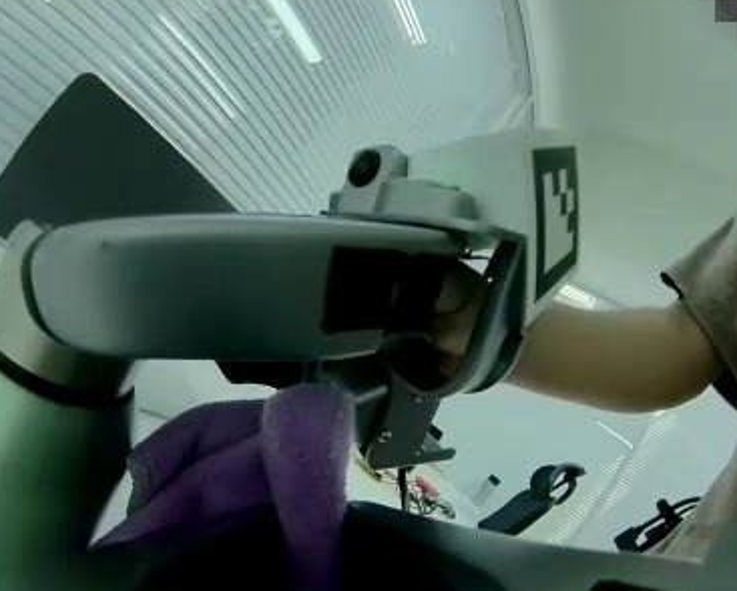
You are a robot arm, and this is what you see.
Question: How far back from the lens is the spot at pixel (444, 216)?
Answer: 0.125 m

Question: Between the spot at pixel (474, 441) and the spot at pixel (354, 135), which is further from where the shot was taken?
Answer: the spot at pixel (474, 441)

Question: From the camera's point of view, is the spot at pixel (248, 119) or the spot at pixel (320, 304) farther away?
Answer: the spot at pixel (248, 119)

